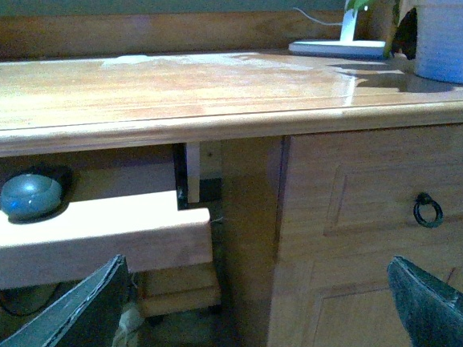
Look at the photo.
[request] Estimate the distance from the camera to the mouse at (33, 194). In cm, please.
[reply] 29.6
[request] Quick sanity check: is the pale wood-grain board at (34, 107) closer than 40 centimetres to the end effector tips? (yes/no)
[reply] yes
[request] left or right for the mouse at (33, 194)
[reply] left
